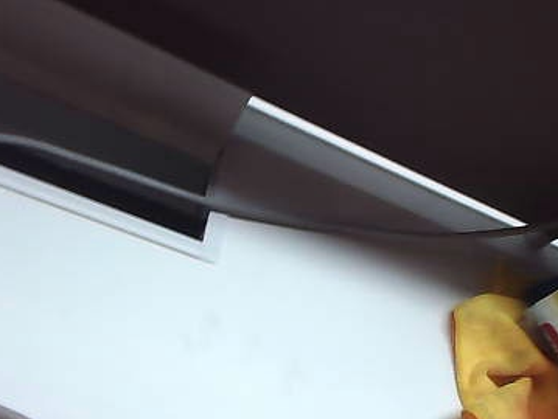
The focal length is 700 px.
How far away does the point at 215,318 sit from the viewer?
1.559ft

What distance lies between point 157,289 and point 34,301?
7.7 cm

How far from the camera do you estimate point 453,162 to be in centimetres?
58.5

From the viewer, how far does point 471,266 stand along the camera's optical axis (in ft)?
2.05

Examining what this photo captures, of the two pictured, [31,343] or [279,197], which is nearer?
[31,343]

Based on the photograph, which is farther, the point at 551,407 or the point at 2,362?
the point at 551,407

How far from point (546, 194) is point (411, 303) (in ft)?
0.52

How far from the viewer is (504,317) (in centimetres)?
56.0

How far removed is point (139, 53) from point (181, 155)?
7.9 cm

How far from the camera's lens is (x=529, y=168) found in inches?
22.76

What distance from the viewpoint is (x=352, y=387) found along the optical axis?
49.5 centimetres

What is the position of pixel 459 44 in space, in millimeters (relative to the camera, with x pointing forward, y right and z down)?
(478, 121, -110)

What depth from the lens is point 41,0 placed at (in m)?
0.48

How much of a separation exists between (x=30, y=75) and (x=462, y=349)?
37.6 centimetres

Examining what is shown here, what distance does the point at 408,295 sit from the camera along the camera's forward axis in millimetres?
568

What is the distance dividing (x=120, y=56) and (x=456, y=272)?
32.7cm

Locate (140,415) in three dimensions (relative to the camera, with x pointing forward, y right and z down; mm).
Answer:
(416, -82, 122)

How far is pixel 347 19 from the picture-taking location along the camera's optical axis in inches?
18.58

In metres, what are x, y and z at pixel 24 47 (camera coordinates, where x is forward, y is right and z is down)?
(0.492, -0.168, -0.106)

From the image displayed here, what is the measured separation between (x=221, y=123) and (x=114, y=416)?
0.23m

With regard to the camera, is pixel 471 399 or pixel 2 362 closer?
pixel 2 362
